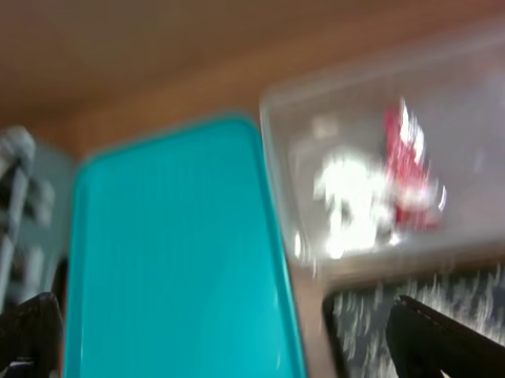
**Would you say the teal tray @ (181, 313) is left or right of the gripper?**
left

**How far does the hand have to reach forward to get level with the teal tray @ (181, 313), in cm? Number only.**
24.9

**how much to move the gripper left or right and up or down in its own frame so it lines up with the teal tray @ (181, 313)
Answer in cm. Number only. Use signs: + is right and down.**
(-5.3, 24.8)

